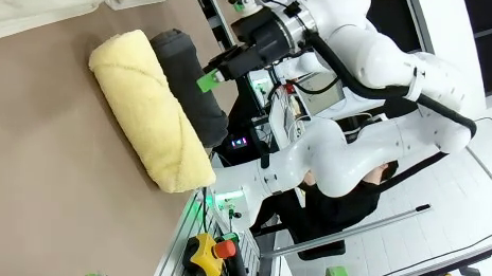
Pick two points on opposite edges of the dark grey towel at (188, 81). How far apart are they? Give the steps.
Actual span ≈ 20.4 cm
Edges: (166, 32), (217, 143)
Span in the image = √((217 - 166)² + (143 - 32)²) = 122 px
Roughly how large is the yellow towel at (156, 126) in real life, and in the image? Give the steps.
Actual span ≈ 21.0 cm
Edges: (111, 39), (189, 190)
Span in the image = √((189 - 111)² + (190 - 39)²) = 170 px
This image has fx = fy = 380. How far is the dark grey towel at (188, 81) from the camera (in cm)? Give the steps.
Distance = focal length × actual span / span in the image = 380 × 20.4 / 122 = 63.5 cm
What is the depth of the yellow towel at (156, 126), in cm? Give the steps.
Distance = focal length × actual span / span in the image = 380 × 21.0 / 170 = 46.9 cm
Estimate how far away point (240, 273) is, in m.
0.971
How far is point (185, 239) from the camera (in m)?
0.847
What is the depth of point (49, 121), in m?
0.356
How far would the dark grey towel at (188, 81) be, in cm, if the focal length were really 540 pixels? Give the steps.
Distance = focal length × actual span / span in the image = 540 × 20.4 / 122 = 90.3 cm
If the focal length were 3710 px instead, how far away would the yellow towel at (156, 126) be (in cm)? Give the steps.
Distance = focal length × actual span / span in the image = 3710 × 21.0 / 170 = 458.3 cm
